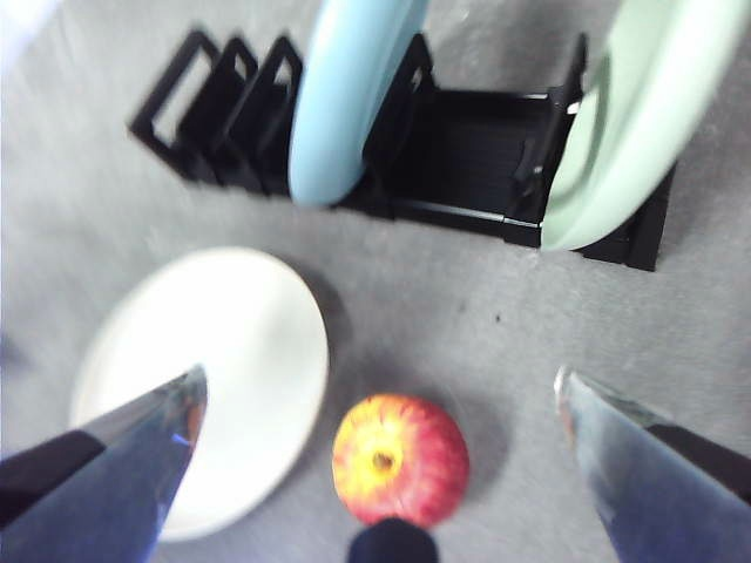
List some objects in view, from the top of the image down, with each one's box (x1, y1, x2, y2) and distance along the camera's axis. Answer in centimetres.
- light blue plate: [289, 0, 427, 205], 24.9 cm
- light green plate: [541, 0, 751, 250], 18.0 cm
- black dish rack: [130, 29, 675, 271], 38.6 cm
- white plate: [72, 247, 329, 541], 39.5 cm
- red apple: [332, 394, 469, 528], 25.9 cm

